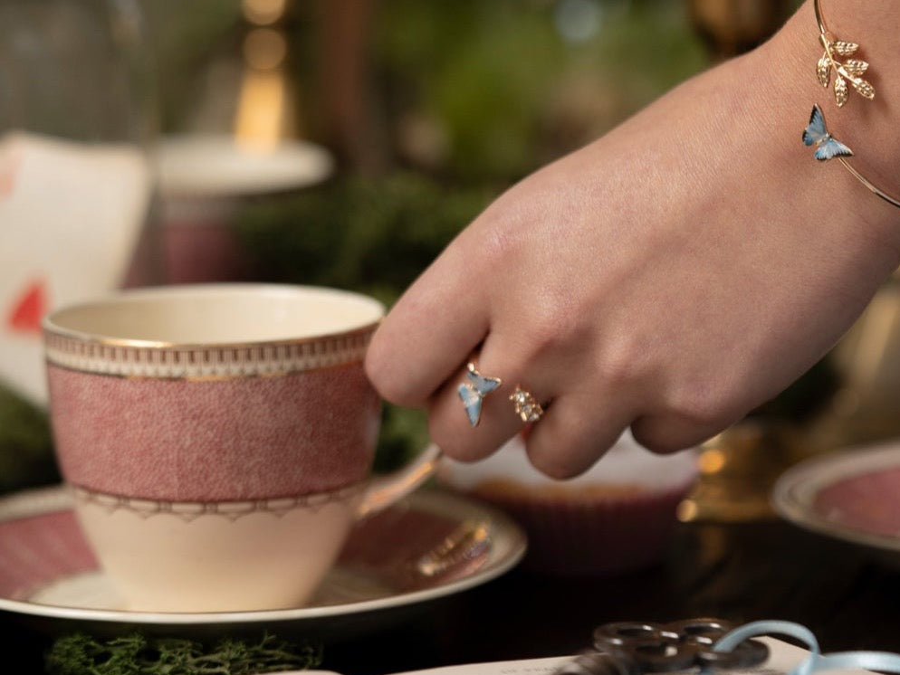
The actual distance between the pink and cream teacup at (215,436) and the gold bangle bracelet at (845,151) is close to 169 mm.
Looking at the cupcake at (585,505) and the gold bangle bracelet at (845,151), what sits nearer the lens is the gold bangle bracelet.
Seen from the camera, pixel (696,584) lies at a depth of 714 mm.
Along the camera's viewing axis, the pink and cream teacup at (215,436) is 640 mm out.
